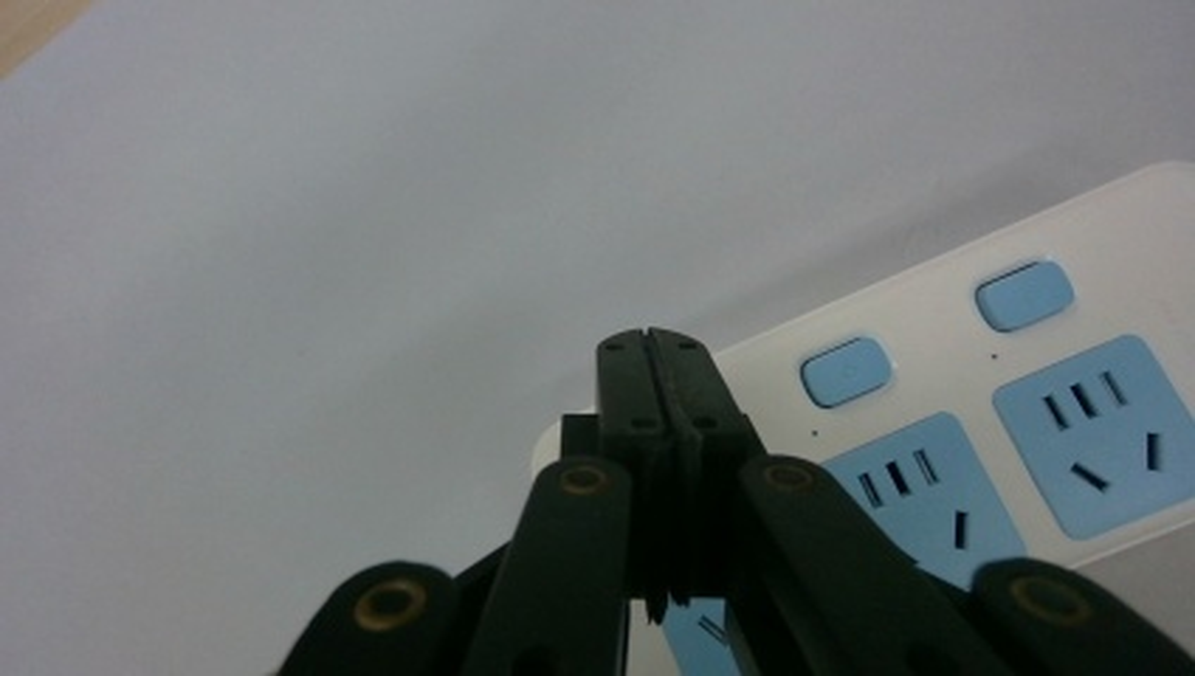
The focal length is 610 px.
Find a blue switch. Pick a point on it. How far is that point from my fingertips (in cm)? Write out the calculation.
Where the fingertips would meet: pixel (649, 378), depth ≈ 11.4 cm
Blue switch: pixel (846, 373), depth ≈ 13.4 cm
Forward = object depth - fingertip depth = 13.4 - 11.4 = 2.0 cm
Right of the fingertips ≈ 4.5 cm
Down from the fingertips ≈ 0.0 cm
Distance = √(forward² + right² + down²) = √(2.0² + 4.5² + 0.0²) = 4.9 cm
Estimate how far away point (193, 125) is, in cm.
20.2
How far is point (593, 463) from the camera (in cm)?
7.5
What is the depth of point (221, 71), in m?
0.204
